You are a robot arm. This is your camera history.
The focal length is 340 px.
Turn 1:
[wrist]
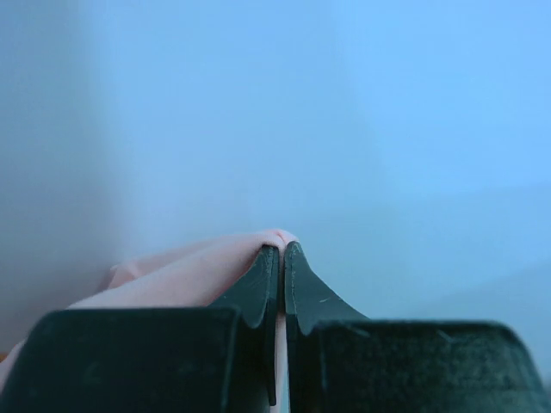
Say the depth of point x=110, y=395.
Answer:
The depth is 0.029 meters.
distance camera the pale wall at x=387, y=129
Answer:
Maybe 0.356 meters.
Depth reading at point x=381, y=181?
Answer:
It's about 0.391 meters away.
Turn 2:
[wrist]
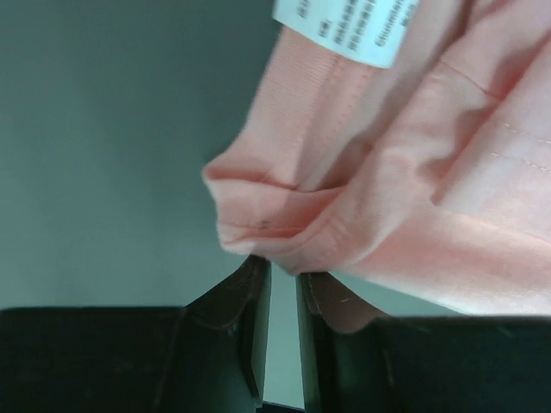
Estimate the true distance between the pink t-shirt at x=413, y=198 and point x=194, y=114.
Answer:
roughly 0.076 meters
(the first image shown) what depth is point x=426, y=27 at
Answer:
That's 0.308 meters.
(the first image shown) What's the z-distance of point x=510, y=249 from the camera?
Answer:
I'd say 0.509 meters.
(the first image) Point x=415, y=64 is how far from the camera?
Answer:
Its depth is about 0.325 meters.
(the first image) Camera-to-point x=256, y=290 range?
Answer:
I'd say 0.091 meters.
